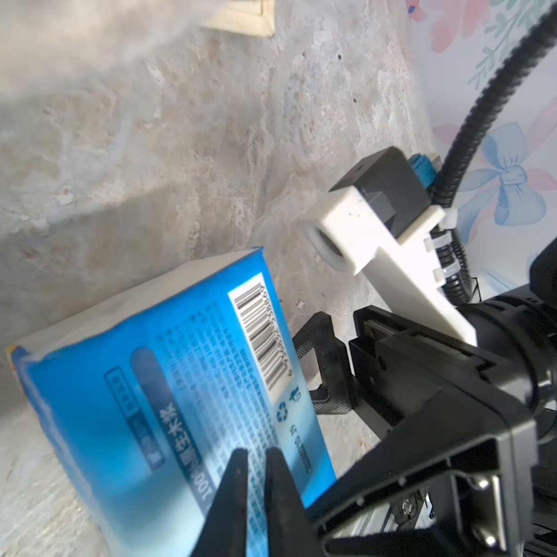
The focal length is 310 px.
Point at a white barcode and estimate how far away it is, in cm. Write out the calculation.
Location: (250, 298)
Edges: (244, 282), (285, 386)
Apparent size = sqrt((285 - 244)^2 + (386 - 282)^2) = 112 px
Real size ≈ 4.5 cm
Depth = focal length * real size / apparent size = 310 * 4.5 / 112 = 12.5 cm
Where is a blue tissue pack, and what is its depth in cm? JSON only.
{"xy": [164, 379], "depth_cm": 9.6}
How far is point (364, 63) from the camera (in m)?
0.320
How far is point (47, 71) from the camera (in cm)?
13.8
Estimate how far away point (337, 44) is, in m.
0.289
